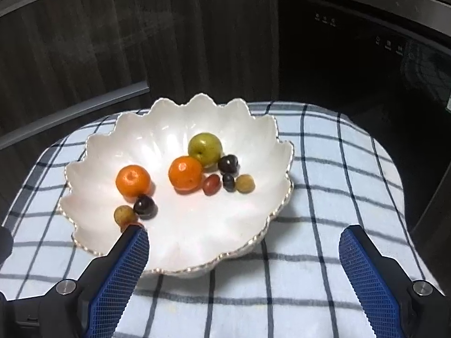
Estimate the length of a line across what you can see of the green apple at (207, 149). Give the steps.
True size ≈ 4.5 cm
Opposite edges: (192, 137), (219, 159)
Apparent size = √((219 − 192)² + (159 − 137)²) = 35 px
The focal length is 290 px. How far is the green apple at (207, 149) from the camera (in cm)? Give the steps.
Depth = focal length × true size ÷ apparent size = 290 × 4.5 ÷ 35 = 37.3 cm
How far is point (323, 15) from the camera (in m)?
0.612
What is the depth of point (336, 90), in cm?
68.6
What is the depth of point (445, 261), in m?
0.484
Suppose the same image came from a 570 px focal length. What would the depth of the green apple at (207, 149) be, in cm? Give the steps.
Depth = focal length × true size ÷ apparent size = 570 × 4.5 ÷ 35 = 73.3 cm
